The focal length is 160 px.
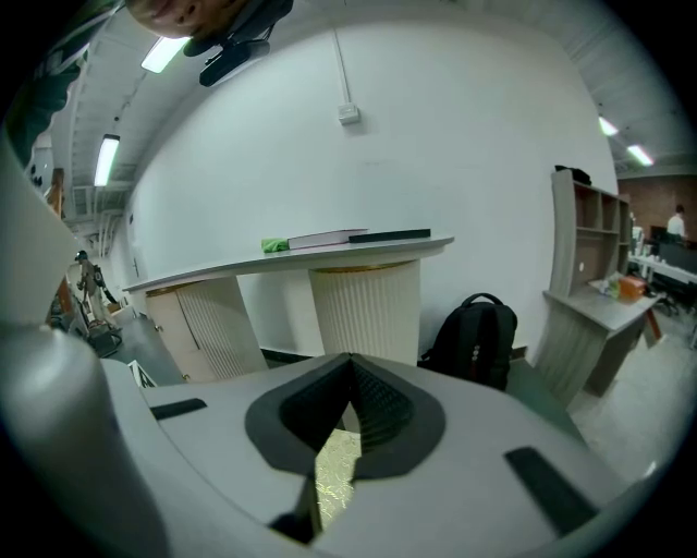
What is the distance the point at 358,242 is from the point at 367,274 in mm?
60

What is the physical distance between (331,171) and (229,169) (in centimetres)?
66.4

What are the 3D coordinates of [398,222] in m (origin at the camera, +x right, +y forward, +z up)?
(0.195, 0.648, 0.217)

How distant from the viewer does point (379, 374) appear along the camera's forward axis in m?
0.079

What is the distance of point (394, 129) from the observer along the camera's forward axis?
545 millimetres

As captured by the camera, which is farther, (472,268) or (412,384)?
(472,268)

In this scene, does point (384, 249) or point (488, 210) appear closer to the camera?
point (384, 249)

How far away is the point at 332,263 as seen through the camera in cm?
22.6

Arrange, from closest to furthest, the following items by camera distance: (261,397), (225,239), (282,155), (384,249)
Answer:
(261,397), (384,249), (282,155), (225,239)

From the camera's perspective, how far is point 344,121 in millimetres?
554

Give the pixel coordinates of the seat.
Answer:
[332,486]

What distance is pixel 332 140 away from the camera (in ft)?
1.995

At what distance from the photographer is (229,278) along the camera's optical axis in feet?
1.883

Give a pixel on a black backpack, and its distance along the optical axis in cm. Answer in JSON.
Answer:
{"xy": [473, 332], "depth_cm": 46.7}

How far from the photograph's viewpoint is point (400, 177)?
59.8 centimetres

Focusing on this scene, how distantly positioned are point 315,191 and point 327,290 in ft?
1.836

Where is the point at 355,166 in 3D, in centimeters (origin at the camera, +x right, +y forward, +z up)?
(2.2, 62.2, 46.1)

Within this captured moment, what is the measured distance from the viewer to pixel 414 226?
25.07 inches

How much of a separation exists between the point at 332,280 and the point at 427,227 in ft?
1.699
